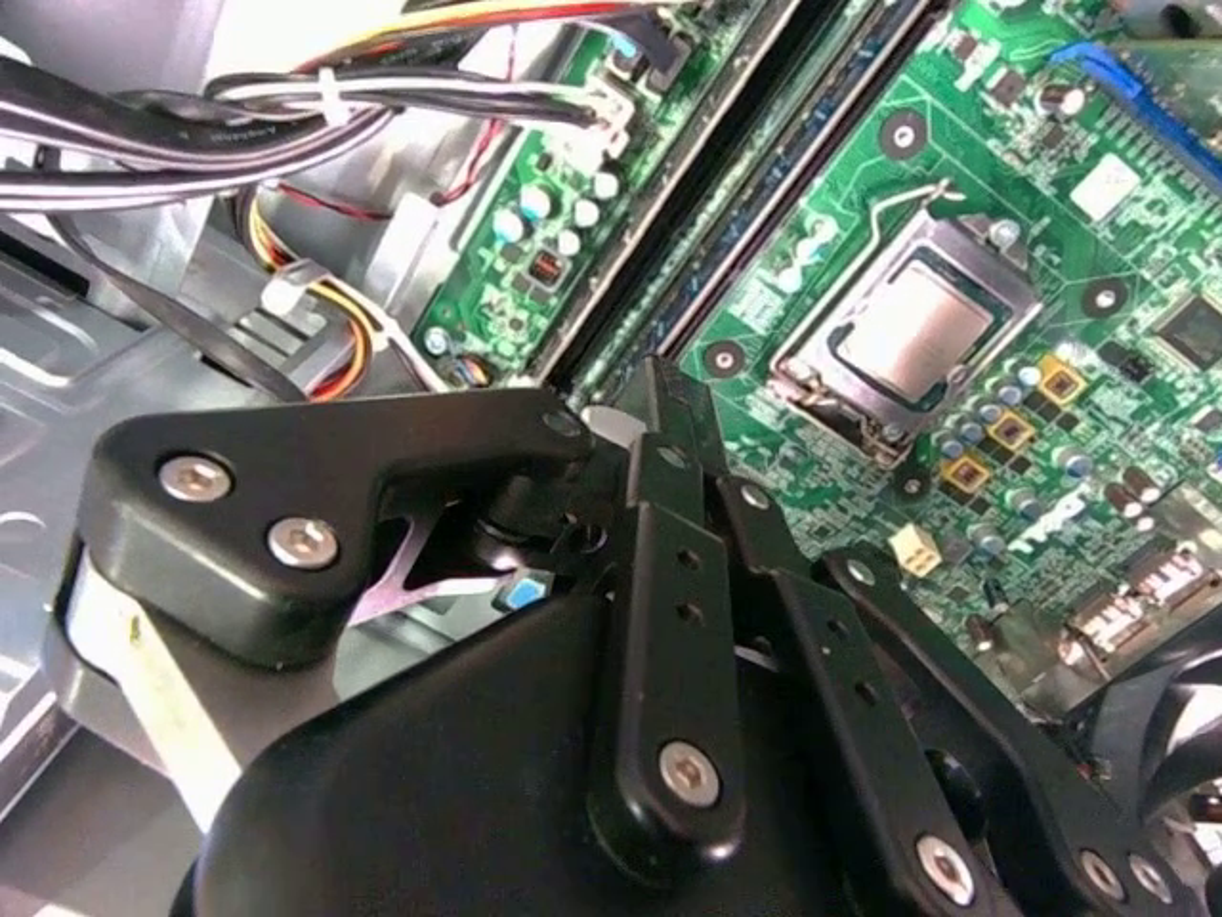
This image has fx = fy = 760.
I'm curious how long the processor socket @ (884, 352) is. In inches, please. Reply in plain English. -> Approximately 2.6 inches.
